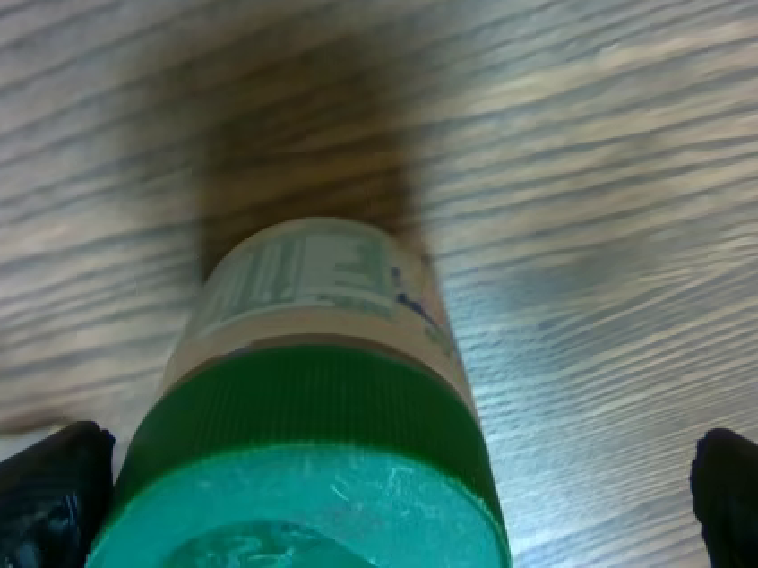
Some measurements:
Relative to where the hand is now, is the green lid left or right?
left
